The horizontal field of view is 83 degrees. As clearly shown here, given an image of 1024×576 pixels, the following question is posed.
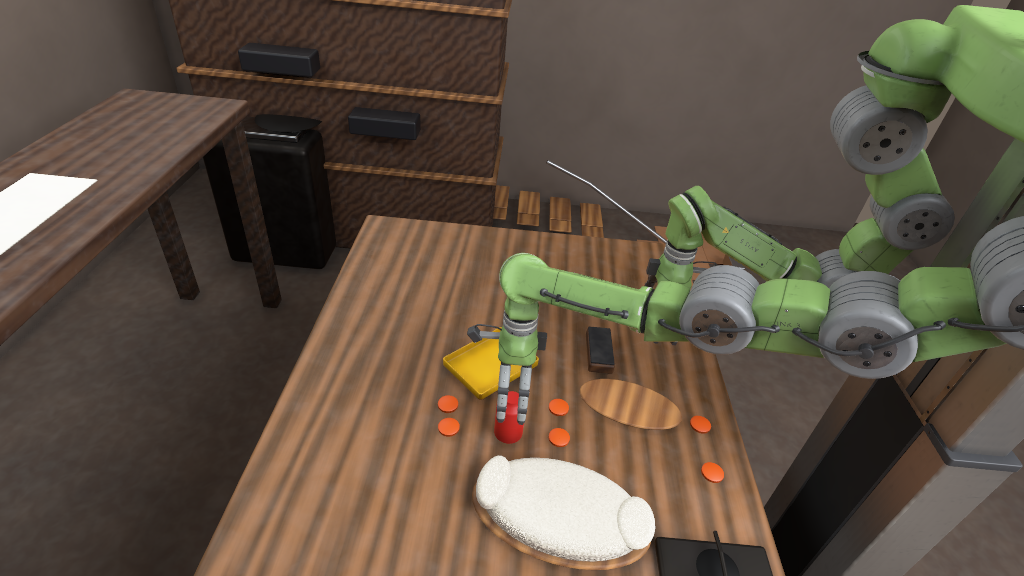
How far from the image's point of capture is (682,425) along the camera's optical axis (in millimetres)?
1250

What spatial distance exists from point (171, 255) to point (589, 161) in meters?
2.098

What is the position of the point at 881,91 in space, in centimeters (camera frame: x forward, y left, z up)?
(82.8, -53.2, 28.3)

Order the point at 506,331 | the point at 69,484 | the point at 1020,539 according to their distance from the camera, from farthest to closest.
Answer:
the point at 1020,539 → the point at 69,484 → the point at 506,331

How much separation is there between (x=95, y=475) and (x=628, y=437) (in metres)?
1.700

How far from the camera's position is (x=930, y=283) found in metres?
0.643

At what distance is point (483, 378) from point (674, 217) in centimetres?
55.1

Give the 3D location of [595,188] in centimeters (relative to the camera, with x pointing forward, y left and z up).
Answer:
(293.3, -42.6, 50.7)

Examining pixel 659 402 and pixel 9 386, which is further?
pixel 9 386

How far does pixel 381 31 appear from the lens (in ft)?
7.264

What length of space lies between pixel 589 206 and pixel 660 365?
2076 mm

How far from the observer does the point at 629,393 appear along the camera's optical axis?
129.9cm

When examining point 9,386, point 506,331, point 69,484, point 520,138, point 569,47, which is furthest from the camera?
point 520,138

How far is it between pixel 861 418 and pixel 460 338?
861 millimetres

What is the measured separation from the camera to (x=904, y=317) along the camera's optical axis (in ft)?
2.135

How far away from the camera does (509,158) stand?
3.230 m

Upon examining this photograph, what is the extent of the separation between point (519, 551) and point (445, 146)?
6.110ft

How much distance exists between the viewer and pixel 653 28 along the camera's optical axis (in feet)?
9.084

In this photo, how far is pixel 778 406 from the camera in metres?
2.282

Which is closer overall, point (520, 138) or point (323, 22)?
point (323, 22)

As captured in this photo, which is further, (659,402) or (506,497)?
(659,402)

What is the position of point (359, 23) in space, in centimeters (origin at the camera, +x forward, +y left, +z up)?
(220.0, 58.3, 101.1)

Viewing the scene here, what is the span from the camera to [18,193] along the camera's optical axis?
144.9 centimetres
